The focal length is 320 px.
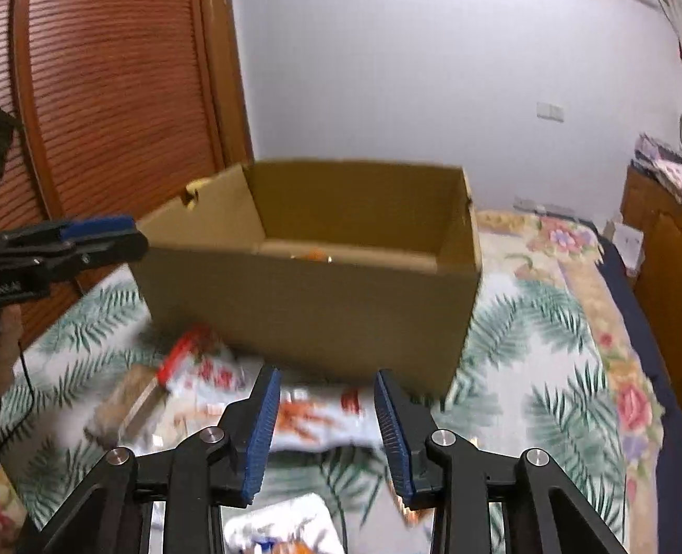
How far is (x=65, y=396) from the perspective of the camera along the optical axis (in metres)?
0.233

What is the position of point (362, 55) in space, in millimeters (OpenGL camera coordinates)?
(141, 1316, -1572)

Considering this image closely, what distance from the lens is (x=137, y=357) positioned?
28.8 cm

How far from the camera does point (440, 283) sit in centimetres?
17.5

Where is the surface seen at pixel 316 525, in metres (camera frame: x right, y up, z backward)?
(-0.014, -0.156, -0.158)

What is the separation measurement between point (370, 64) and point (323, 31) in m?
0.372

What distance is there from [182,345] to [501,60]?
1960 millimetres

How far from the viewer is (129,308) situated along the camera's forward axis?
36.1 centimetres

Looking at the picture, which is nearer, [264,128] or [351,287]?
[351,287]

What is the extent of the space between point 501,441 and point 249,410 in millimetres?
203

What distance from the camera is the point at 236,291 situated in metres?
0.228

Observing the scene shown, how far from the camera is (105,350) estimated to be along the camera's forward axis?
0.295 metres

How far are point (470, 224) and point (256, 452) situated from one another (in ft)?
0.679

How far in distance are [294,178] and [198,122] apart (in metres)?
0.862

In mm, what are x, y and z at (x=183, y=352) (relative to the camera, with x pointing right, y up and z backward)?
(-138, -65, -253)

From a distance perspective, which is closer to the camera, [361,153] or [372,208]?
[372,208]

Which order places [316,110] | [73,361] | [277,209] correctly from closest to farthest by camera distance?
[73,361] → [277,209] → [316,110]

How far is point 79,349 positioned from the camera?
0.969 ft

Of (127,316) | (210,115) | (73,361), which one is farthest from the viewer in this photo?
(210,115)

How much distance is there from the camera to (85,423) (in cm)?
21.0

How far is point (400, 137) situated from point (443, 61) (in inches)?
22.03

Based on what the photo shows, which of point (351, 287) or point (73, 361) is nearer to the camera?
point (351, 287)

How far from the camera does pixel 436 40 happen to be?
1389 mm
